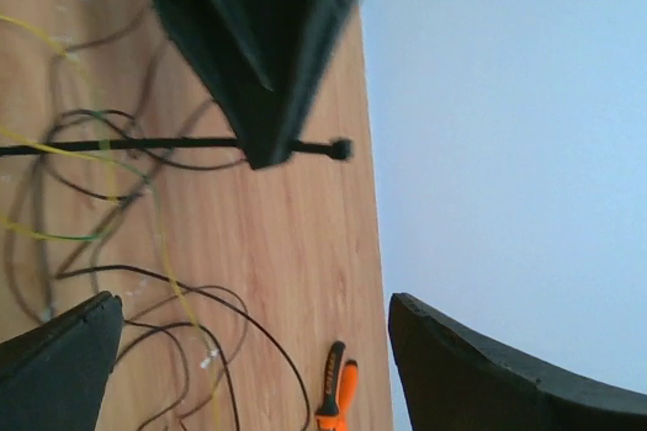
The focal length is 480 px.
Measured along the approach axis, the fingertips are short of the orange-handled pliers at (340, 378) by 151mm.
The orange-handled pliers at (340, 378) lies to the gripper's right.
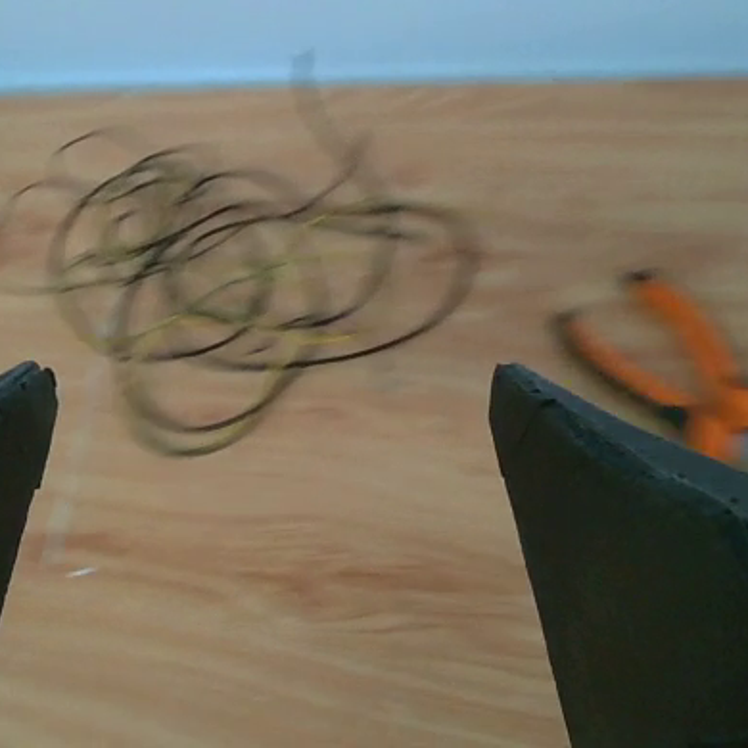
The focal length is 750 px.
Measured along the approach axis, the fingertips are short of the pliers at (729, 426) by 77mm.
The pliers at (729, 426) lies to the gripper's right.
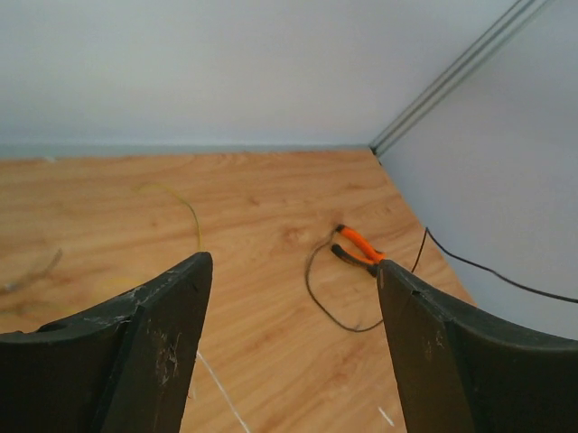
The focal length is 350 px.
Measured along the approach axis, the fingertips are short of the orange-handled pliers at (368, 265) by 214mm.
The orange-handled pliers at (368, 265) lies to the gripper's right.
